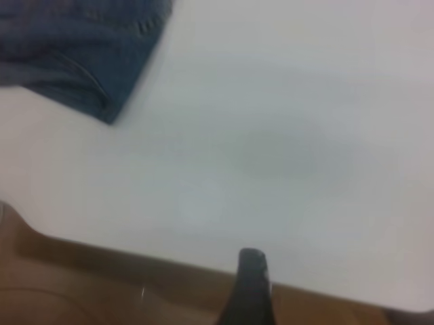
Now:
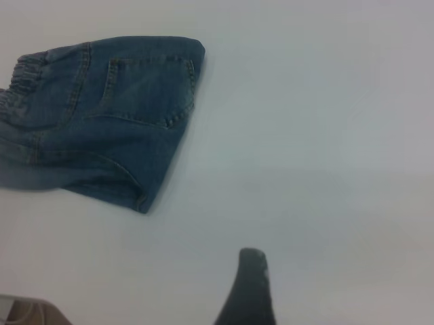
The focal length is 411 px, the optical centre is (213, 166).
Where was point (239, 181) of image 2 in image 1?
[209, 102]
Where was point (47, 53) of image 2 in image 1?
out of view
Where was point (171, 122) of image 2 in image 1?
[144, 28]
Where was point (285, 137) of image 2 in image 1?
[262, 60]
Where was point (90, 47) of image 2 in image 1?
out of view
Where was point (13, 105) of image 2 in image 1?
out of view
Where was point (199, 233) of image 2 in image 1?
[164, 151]
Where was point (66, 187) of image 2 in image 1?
[27, 86]
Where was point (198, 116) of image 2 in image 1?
[174, 24]
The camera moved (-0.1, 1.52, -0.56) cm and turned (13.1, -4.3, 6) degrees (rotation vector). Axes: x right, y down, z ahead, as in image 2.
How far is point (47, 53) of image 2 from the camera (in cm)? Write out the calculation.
In image 1: out of view, so can't triangulate
Depth ≈ 60.9 cm
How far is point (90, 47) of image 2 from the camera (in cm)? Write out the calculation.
In image 1: out of view, so can't triangulate
Depth ≈ 59.6 cm
